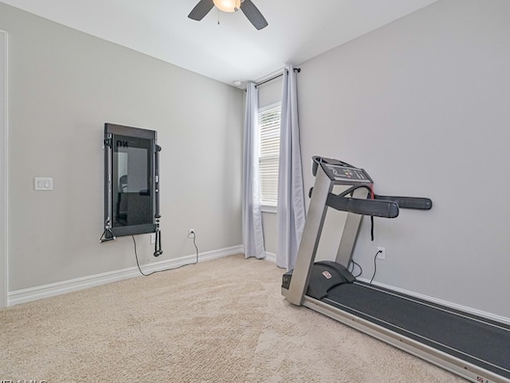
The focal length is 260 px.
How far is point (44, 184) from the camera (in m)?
2.48
